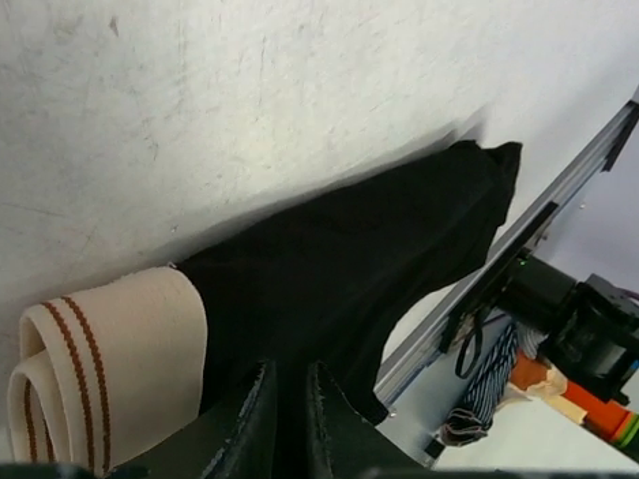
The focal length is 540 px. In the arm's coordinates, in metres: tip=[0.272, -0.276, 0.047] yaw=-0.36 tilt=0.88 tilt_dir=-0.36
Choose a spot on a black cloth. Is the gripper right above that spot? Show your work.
Black cloth: pixel (312, 285)
Where the gripper would land: (251, 339)
Error right in the image ≈ 0.027 m
Error up in the image ≈ 0.000 m
Image right, in the arm's axes = (cos(yaw), sin(yaw)) = (cos(-0.36), sin(-0.36)) = (0.936, -0.352)
Image up, in the arm's axes = (-sin(yaw), cos(yaw)) = (0.352, 0.936)
Move = error right * image right + error up * image up = 0.027 * (0.936, -0.352) + 0.000 * (0.352, 0.936) = (0.025, -0.010) m
Goal = tip + move = (0.272, -0.276) + (0.025, -0.010) = (0.297, -0.286) m
Distance to move = sqrt(0.025^2 + (-0.010)^2) = 0.027 m
Lined up (within 0.02 m)? 0.027 >= 0.02, so no
